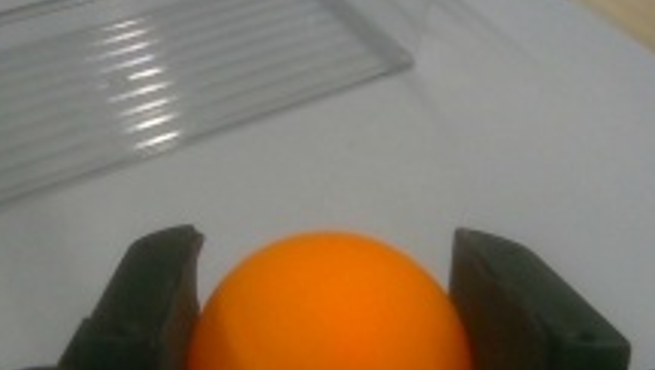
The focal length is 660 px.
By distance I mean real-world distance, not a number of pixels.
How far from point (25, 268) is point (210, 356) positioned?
0.159 metres

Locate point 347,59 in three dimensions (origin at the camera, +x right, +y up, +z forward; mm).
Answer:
(7, 52, 279)

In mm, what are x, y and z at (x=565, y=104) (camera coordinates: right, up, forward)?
(102, 34, 299)

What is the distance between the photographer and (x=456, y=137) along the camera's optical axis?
27.7 centimetres

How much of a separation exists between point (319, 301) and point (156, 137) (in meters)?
0.198

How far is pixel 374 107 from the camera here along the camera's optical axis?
0.285 m

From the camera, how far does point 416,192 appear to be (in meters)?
0.254

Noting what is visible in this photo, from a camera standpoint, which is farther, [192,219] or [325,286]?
[192,219]

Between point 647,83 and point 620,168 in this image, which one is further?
point 647,83

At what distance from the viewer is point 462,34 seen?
0.328 m

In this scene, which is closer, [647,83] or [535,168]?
[535,168]

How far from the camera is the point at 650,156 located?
0.282 m

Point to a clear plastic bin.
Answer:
(31,37)

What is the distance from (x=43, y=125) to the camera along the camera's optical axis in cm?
25.2

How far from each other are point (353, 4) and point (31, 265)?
0.498ft

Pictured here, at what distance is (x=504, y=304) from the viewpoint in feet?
0.258

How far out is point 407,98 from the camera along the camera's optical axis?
29.1 cm
